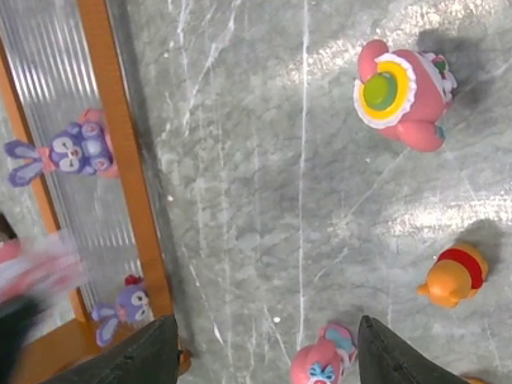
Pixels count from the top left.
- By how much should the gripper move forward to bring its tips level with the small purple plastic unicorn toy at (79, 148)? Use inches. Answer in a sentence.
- Along where the gripper points, the separation between its tips and the small purple plastic unicorn toy at (79, 148) is 10.5 inches.
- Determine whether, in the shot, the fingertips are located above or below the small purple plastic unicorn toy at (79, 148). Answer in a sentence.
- In the shot, the fingertips are below the small purple plastic unicorn toy at (79, 148).
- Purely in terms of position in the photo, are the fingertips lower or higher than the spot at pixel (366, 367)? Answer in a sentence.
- The fingertips are higher in the photo.
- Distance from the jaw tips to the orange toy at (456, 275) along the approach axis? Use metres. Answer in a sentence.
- The remaining forward travel before the fingers are even with the orange toy at (456, 275) is 0.087 metres.
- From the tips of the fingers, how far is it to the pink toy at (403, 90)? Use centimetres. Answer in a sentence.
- Distance from the claw tips to the pink toy at (403, 90) is estimated at 13.6 centimetres.
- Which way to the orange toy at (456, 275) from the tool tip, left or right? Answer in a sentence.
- In this image, the orange toy at (456, 275) sits on the gripper's right.
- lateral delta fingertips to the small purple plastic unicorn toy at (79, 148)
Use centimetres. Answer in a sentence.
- Compared with the fingertips, the small purple plastic unicorn toy at (79, 148) sits off to the side by 17.3 centimetres left.
